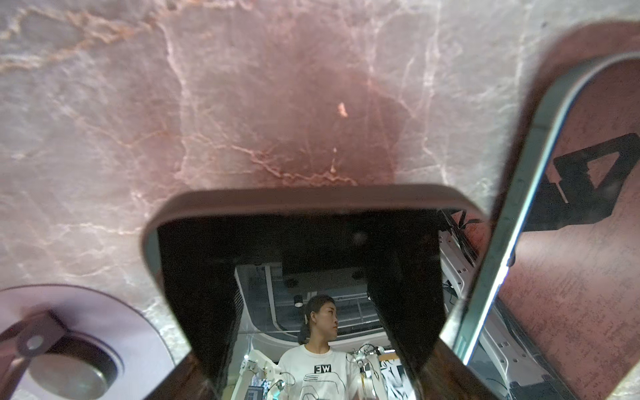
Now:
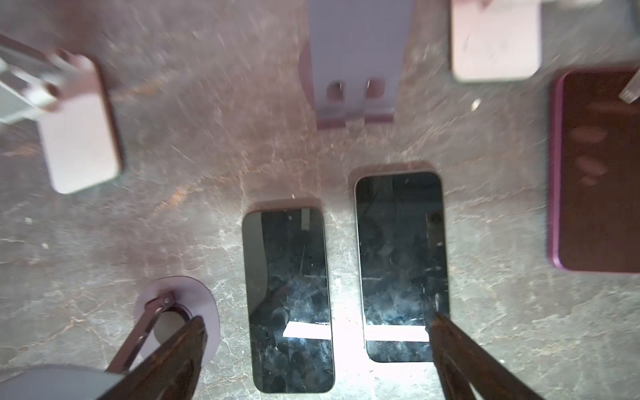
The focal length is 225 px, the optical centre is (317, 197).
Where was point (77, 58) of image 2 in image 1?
out of view
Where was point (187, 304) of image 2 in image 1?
[97, 331]
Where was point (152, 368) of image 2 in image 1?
on the gripper
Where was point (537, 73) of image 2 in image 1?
out of view
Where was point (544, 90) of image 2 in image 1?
out of view
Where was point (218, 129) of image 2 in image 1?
out of view
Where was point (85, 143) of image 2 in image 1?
out of view
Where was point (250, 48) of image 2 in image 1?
out of view
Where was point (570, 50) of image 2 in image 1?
out of view
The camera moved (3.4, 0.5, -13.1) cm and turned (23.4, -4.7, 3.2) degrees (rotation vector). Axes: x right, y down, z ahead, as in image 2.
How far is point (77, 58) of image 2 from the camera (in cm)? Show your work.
Match in image 1: out of view, so can't triangulate
Depth by eye ≈ 20.7 cm
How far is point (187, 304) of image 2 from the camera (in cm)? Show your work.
Match in image 1: (97, 331)
Lens distortion: small, but non-square pixels can throw off triangulation
Depth by eye ≈ 20.6 cm
